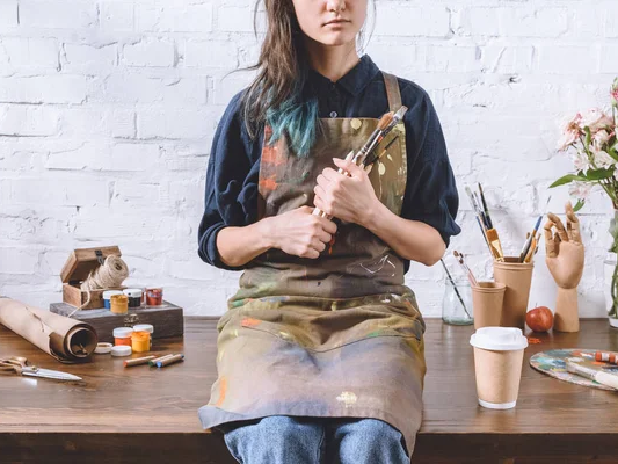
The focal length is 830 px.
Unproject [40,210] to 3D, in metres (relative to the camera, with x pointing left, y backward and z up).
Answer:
(0.74, -2.29, 0.06)

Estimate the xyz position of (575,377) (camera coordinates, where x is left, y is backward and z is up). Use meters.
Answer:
(-0.54, -1.67, -0.30)

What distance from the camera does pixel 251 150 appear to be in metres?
1.70

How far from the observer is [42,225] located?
2.30 m

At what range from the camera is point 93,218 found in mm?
2289

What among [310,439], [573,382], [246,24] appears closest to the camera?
[310,439]

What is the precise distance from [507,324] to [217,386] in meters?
0.95

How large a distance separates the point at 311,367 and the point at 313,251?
23 cm

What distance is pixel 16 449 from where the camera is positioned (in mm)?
1377

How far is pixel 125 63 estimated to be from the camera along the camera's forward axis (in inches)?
87.9

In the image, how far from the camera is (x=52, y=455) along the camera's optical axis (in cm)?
138

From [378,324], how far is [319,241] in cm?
19

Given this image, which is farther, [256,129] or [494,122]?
[494,122]

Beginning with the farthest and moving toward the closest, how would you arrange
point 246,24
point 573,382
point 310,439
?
point 246,24
point 573,382
point 310,439

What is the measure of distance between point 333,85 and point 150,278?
35.8 inches

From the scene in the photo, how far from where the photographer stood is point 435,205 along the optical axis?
1.66m

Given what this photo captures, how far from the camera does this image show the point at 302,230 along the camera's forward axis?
5.03 ft

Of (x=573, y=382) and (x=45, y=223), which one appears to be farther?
(x=45, y=223)

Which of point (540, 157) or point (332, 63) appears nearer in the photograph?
point (332, 63)

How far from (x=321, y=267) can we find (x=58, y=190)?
39.2 inches

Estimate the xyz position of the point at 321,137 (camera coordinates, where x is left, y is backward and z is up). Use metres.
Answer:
(-0.03, -1.65, 0.19)

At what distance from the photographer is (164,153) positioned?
2259 millimetres

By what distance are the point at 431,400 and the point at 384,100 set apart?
61cm
